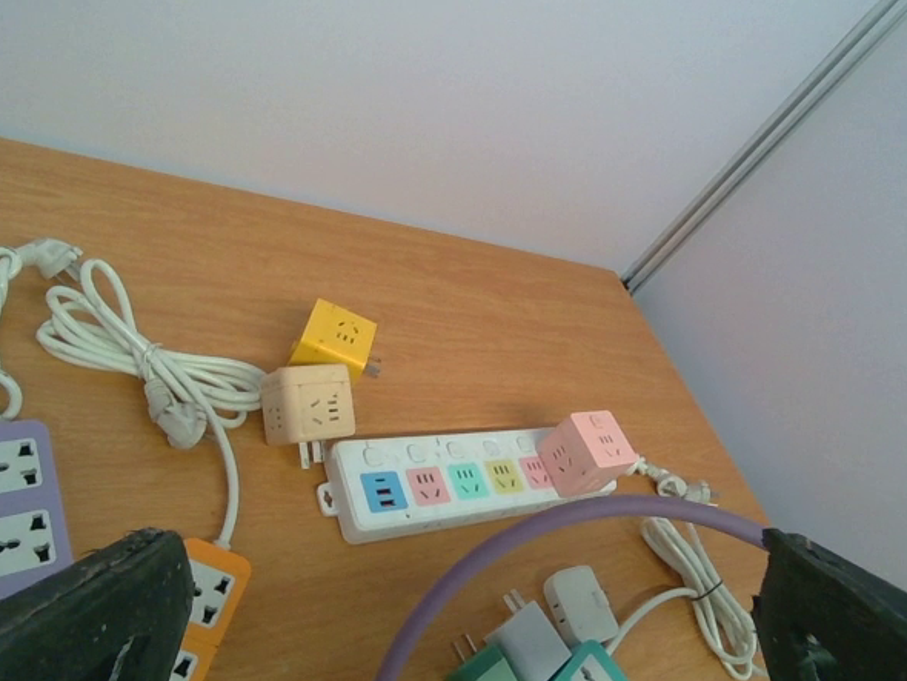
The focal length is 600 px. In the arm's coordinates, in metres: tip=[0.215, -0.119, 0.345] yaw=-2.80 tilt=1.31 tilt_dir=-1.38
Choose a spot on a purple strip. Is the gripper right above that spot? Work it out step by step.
Purple strip: at (9, 503)
Where the gripper would land: below the picture
Gap right in the picture: about -0.127 m
Gap up in the picture: about 0.139 m
Picture right, in the arm's axes = (cos(yaw), sin(yaw)) = (cos(-2.80), sin(-2.80)) = (-0.942, -0.335)
Picture up, in the arm's axes = (-sin(yaw), cos(yaw)) = (0.335, -0.942)
Move = gap right * picture right + gap up * picture up = -0.127 * (-0.942, -0.335) + 0.139 * (0.335, -0.942) = (0.166, -0.088) m
Target = tip + move = (0.215, -0.119) + (0.166, -0.088) = (0.381, -0.207) m
Distance to move = sqrt(0.166^2 + (-0.088)^2) = 0.188 m
Lined up (within 0.02 m)? 0.188 >= 0.02, so no
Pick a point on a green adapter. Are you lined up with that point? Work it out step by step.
Green adapter: at (486, 680)
Where the gripper would land: below the picture
Gap right in the picture: about 0.192 m
Gap up in the picture: about 0.102 m
Picture right, in the arm's axes = (cos(yaw), sin(yaw)) = (cos(-2.80), sin(-2.80)) = (-0.942, -0.335)
Picture up, in the arm's axes = (-sin(yaw), cos(yaw)) = (0.335, -0.942)
Move = gap right * picture right + gap up * picture up = 0.192 * (-0.942, -0.335) + 0.102 * (0.335, -0.942) = (-0.147, -0.160) m
Target = tip + move = (0.215, -0.119) + (-0.147, -0.160) = (0.068, -0.279) m
Distance to move = sqrt((-0.147)^2 + (-0.160)^2) = 0.217 m
Lined up (within 0.02 m)? 0.217 >= 0.02, so no
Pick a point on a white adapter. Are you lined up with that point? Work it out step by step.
White adapter: at (528, 646)
Where the gripper would land: below the picture
Gap right in the picture: about 0.228 m
Gap up in the picture: about 0.132 m
Picture right, in the arm's axes = (cos(yaw), sin(yaw)) = (cos(-2.80), sin(-2.80)) = (-0.942, -0.335)
Picture up, in the arm's axes = (-sin(yaw), cos(yaw)) = (0.335, -0.942)
Move = gap right * picture right + gap up * picture up = 0.228 * (-0.942, -0.335) + 0.132 * (0.335, -0.942) = (-0.171, -0.201) m
Target = tip + move = (0.215, -0.119) + (-0.171, -0.201) = (0.044, -0.320) m
Distance to move = sqrt((-0.171)^2 + (-0.201)^2) = 0.264 m
Lined up (within 0.02 m)? 0.264 >= 0.02, so no
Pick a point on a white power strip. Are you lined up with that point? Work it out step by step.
White power strip: at (440, 488)
Where the gripper would land: below the picture
Gap right in the picture: about 0.145 m
Gap up in the picture: about 0.244 m
Picture right, in the arm's axes = (cos(yaw), sin(yaw)) = (cos(-2.80), sin(-2.80)) = (-0.942, -0.335)
Picture up, in the arm's axes = (-sin(yaw), cos(yaw)) = (0.335, -0.942)
Move = gap right * picture right + gap up * picture up = 0.145 * (-0.942, -0.335) + 0.244 * (0.335, -0.942) = (-0.055, -0.278) m
Target = tip + move = (0.215, -0.119) + (-0.055, -0.278) = (0.160, -0.397) m
Distance to move = sqrt((-0.055)^2 + (-0.278)^2) = 0.283 m
Lined up (within 0.02 m)? 0.283 >= 0.02, so no
